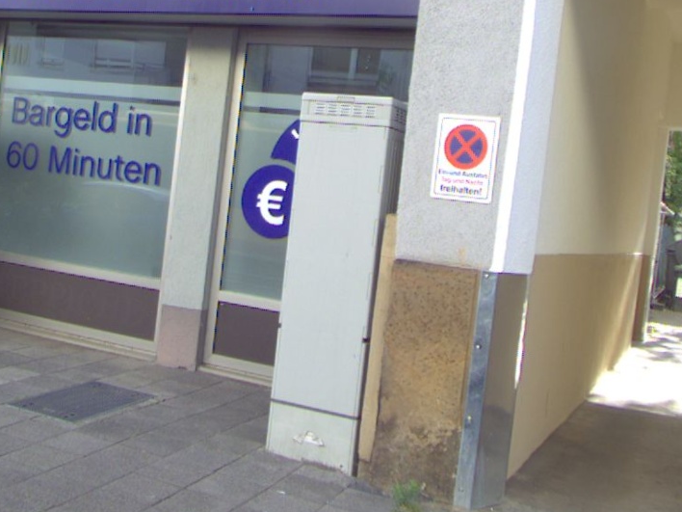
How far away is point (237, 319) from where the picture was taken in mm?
6837

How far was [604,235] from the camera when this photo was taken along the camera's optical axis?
27.7 ft

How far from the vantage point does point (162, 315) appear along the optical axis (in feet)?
22.6

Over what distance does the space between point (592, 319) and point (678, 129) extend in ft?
23.7

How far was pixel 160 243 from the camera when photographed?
700cm

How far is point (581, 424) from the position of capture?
24.2 ft

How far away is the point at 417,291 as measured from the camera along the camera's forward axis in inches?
188

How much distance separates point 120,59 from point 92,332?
145 inches

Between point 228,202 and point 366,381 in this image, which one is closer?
point 366,381

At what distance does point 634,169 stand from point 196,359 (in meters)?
5.65

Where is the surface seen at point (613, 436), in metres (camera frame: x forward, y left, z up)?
(7.09, -1.88, -1.22)

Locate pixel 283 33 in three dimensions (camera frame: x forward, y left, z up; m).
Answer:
(6.64, 0.42, 1.51)

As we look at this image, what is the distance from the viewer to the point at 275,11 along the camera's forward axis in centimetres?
608

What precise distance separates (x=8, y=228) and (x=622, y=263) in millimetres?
6211

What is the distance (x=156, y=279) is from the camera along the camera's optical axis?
706 centimetres

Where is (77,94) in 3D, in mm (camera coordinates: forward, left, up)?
(8784, 2519, 1485)

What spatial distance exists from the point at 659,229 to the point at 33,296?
394 inches

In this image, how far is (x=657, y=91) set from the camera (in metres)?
12.2

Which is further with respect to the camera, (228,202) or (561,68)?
(228,202)

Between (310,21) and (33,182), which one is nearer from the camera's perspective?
(310,21)

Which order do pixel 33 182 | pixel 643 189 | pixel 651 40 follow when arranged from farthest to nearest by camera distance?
pixel 643 189, pixel 651 40, pixel 33 182

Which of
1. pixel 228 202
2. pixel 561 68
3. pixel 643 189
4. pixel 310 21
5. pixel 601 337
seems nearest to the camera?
pixel 561 68

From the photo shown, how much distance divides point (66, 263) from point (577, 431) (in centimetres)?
399
